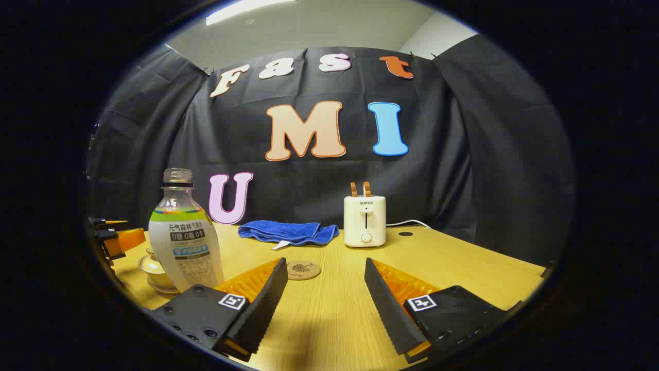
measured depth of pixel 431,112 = 61.8 cm
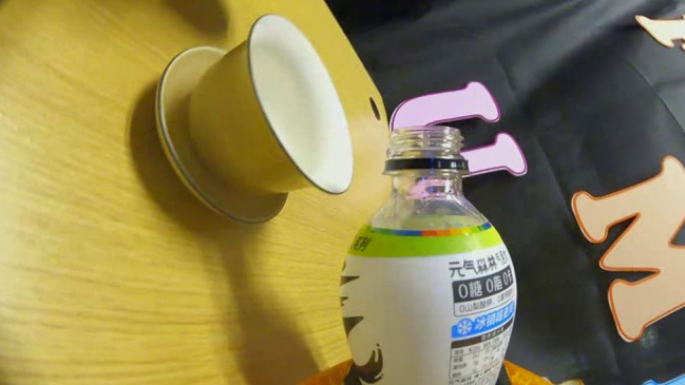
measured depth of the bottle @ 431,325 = 7.9 cm
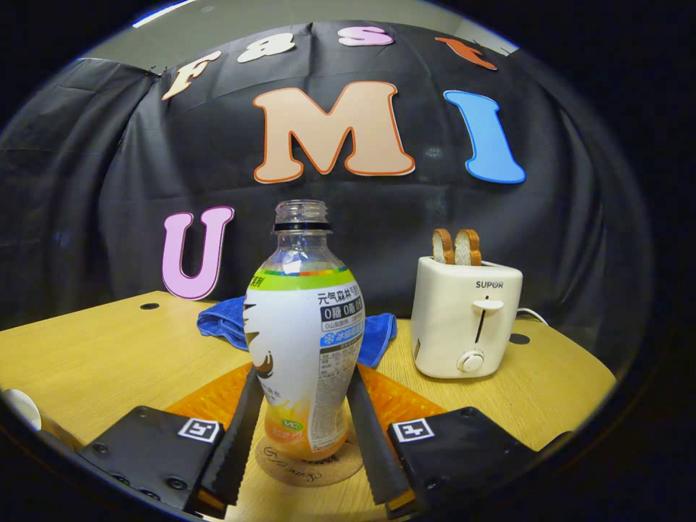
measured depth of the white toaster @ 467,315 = 22.3 cm
